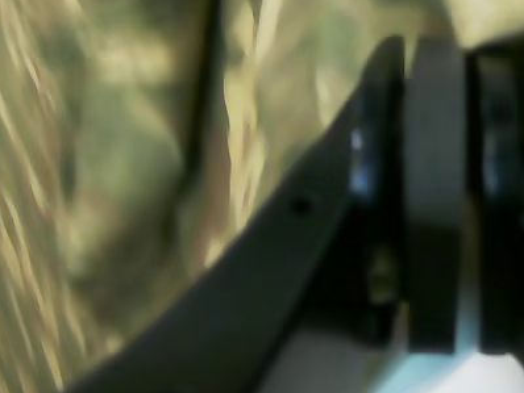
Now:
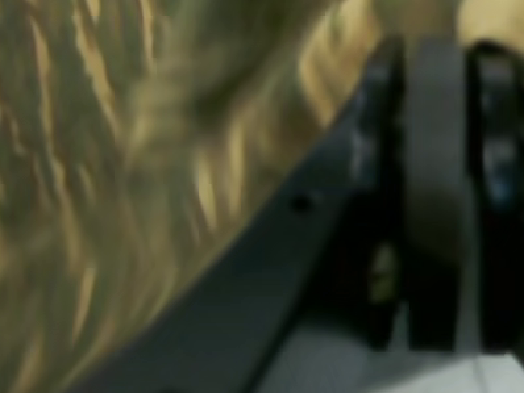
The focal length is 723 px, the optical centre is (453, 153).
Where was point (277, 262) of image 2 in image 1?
on the gripper
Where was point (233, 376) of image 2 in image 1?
on the gripper
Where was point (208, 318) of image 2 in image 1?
on the gripper
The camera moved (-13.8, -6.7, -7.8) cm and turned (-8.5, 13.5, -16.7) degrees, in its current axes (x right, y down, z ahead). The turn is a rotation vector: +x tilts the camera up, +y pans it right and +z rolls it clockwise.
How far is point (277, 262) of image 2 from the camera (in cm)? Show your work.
Same point in image 1: it moves with the camera, so can't triangulate
Depth ≈ 7.4 cm
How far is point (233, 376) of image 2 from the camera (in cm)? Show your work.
Same point in image 1: it moves with the camera, so can't triangulate
Depth ≈ 6.0 cm
